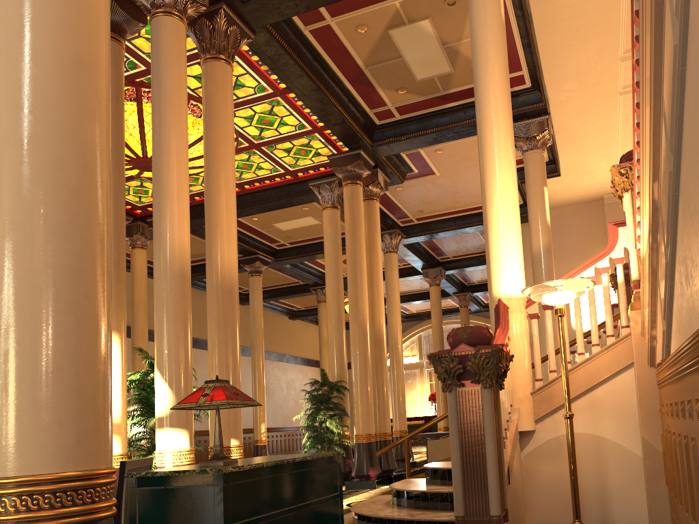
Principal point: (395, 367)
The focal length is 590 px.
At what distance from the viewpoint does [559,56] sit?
8831 mm

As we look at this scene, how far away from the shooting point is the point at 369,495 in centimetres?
892

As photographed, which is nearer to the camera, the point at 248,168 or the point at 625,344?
the point at 625,344

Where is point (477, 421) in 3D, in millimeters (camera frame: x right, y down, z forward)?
(511, 334, 3696)

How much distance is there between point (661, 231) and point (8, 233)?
10.9 ft

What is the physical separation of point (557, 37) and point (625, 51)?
122 centimetres

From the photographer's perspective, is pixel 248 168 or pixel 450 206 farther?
pixel 450 206

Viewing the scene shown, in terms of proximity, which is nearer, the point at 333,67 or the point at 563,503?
the point at 563,503

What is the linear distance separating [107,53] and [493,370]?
2526 millimetres

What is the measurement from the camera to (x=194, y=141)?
9.53m

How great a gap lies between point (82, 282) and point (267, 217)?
43.1ft

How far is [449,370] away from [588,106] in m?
8.56

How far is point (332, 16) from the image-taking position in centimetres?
748

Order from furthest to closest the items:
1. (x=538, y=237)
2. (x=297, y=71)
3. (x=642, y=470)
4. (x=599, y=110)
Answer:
(x=599, y=110) → (x=538, y=237) → (x=297, y=71) → (x=642, y=470)

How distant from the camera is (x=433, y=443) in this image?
1345 centimetres

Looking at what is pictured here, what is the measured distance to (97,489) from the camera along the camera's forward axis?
1724 millimetres

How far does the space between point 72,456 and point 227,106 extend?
621 cm

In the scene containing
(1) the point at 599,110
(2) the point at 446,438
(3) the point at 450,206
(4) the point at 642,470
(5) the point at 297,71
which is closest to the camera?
(4) the point at 642,470

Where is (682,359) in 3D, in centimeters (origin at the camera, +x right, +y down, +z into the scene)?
(156, -4, 324)

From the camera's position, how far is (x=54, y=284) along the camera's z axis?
1.69 metres

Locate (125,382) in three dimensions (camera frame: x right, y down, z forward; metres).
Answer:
(-2.79, 0.15, 6.12)

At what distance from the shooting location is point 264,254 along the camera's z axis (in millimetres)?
16249

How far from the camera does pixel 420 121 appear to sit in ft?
33.0
